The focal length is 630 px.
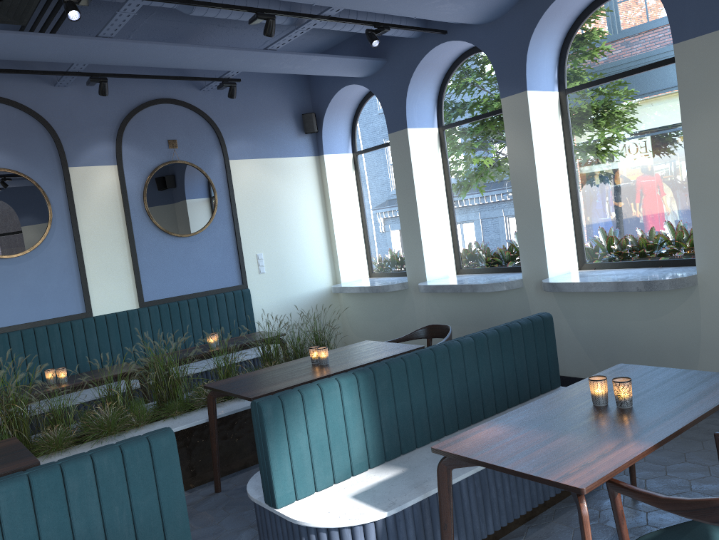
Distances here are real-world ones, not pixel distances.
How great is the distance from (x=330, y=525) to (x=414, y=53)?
522 cm

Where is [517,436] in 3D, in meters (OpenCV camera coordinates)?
(0.63, 0.67, 2.54)

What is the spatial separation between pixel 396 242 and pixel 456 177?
52.4 inches

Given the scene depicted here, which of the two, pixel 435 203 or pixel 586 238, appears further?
pixel 435 203

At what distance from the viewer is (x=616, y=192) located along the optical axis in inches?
221

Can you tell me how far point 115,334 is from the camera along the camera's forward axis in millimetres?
6517

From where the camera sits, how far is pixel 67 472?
92.3 inches

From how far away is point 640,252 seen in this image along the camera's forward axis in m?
5.52

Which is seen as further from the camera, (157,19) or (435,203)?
(435,203)

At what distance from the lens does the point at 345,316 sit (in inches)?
327

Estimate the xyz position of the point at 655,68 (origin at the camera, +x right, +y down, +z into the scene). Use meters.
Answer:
(2.43, -1.65, 5.19)

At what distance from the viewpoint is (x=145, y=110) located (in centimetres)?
687

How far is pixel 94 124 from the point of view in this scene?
6.54 metres

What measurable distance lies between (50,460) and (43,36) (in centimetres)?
314

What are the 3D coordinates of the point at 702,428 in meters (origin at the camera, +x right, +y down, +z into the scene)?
(2.35, 1.08, 4.33)

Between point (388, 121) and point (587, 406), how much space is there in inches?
193

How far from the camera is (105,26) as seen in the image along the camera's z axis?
16.1ft

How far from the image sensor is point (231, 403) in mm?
4866

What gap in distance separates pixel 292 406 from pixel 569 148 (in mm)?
4124

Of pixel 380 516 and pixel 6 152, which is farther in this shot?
pixel 6 152

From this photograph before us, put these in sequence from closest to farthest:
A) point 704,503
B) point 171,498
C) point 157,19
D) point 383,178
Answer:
point 704,503
point 171,498
point 157,19
point 383,178

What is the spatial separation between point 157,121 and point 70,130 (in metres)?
0.93

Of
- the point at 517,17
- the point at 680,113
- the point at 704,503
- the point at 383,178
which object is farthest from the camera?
the point at 383,178
